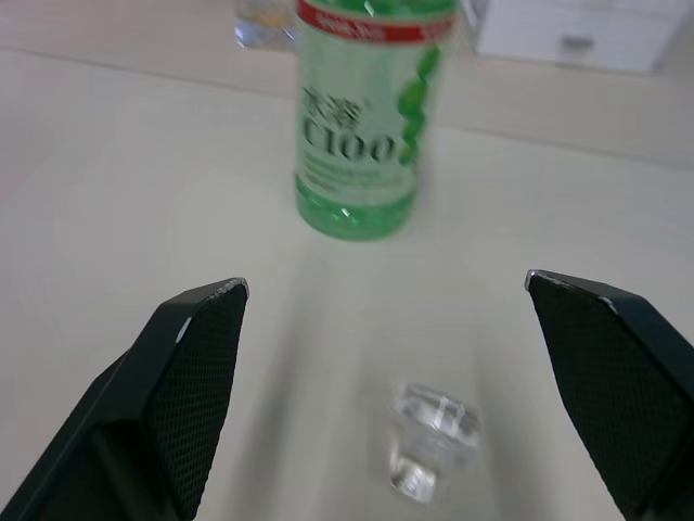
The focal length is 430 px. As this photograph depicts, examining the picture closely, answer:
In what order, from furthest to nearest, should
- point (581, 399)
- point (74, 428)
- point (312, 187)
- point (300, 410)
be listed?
point (312, 187)
point (300, 410)
point (581, 399)
point (74, 428)

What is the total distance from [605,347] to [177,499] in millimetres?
74

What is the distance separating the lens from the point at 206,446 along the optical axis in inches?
2.92

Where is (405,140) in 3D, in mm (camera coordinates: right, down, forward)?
(24, -48, 177)

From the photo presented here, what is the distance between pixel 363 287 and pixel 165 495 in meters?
0.137

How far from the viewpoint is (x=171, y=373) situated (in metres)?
0.063

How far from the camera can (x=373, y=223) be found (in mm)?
208

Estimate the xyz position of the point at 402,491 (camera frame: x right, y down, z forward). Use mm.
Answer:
(18, 76, 136)

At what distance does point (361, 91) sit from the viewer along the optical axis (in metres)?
0.161

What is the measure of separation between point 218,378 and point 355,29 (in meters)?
0.124

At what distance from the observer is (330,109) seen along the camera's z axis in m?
0.170

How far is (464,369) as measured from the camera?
16.0 centimetres

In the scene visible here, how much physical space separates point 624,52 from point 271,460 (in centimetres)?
44.5

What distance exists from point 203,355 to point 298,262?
0.420ft

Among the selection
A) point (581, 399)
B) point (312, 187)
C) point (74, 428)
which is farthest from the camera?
point (312, 187)

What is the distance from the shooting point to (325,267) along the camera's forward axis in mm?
200

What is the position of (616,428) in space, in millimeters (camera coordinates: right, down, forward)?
(45, 29, 70)

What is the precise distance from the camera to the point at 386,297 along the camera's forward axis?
0.623 ft

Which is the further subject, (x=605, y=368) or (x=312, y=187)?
(x=312, y=187)

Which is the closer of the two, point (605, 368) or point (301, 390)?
point (605, 368)

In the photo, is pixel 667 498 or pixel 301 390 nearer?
pixel 667 498

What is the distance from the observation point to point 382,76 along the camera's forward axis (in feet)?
0.510

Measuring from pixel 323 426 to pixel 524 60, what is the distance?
380 mm
